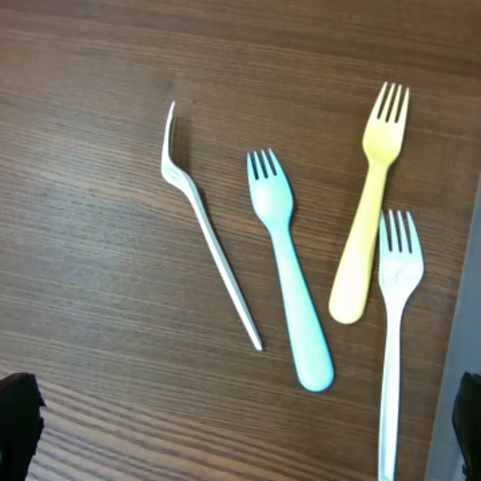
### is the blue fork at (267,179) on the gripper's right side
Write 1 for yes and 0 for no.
1

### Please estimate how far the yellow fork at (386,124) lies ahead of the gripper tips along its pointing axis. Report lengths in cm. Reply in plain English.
To be level with the yellow fork at (386,124), the gripper must still advance 22.2cm.

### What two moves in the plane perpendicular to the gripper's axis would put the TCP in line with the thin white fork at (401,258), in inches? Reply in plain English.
To line the gripper up with the thin white fork at (401,258) in its own frame, it should move 3.7in right and 2.1in down.

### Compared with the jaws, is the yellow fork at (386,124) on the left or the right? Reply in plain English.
Relative to the end effector, the yellow fork at (386,124) falls on the right.

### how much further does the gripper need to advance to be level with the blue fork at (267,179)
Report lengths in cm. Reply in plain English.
Along where the gripper points, the separation between its tips and the blue fork at (267,179) is 19.6cm.

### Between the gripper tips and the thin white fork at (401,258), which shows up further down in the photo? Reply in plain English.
In the photo, the gripper tips appear further down.

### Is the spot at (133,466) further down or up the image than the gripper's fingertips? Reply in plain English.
The spot at (133,466) is further down in the image.

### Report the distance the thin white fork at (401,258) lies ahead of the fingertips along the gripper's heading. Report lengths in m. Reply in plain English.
Along where the gripper points, the separation between its tips and the thin white fork at (401,258) is 0.163m.

